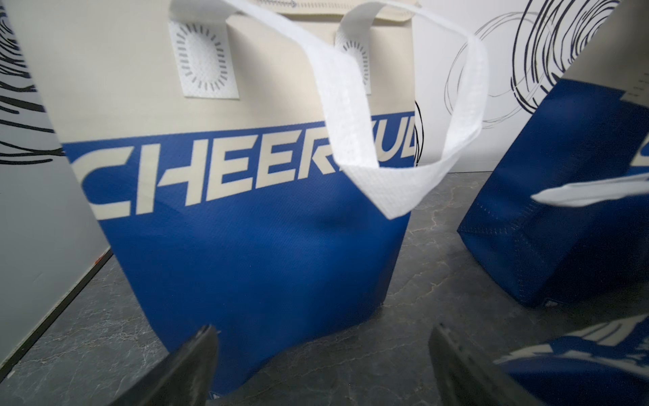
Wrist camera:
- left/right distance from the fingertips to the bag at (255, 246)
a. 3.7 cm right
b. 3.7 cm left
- b. 3.7 cm left
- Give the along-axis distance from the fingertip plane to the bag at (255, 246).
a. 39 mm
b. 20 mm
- a. 39 mm
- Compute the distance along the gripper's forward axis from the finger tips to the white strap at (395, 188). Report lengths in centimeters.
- 1.4 cm
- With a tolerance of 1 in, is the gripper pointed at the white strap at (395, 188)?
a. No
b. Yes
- a. No
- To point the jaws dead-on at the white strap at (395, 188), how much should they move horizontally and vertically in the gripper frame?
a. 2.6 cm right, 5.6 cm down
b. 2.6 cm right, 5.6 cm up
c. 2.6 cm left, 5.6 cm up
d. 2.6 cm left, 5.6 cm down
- b. 2.6 cm right, 5.6 cm up
